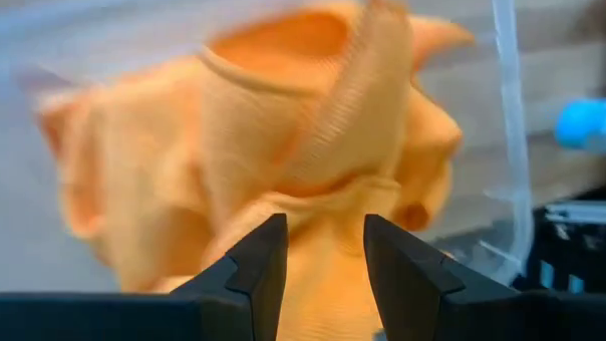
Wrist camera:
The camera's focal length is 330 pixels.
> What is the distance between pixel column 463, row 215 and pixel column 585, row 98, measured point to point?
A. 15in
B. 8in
B.
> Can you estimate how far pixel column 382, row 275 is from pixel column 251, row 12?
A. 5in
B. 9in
B.
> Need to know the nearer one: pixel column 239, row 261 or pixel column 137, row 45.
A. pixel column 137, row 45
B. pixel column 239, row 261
B.
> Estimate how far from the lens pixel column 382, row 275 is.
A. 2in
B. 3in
B.
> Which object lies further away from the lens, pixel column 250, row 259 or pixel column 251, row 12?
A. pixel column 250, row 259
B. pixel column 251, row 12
B.
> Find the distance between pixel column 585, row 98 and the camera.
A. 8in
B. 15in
B.
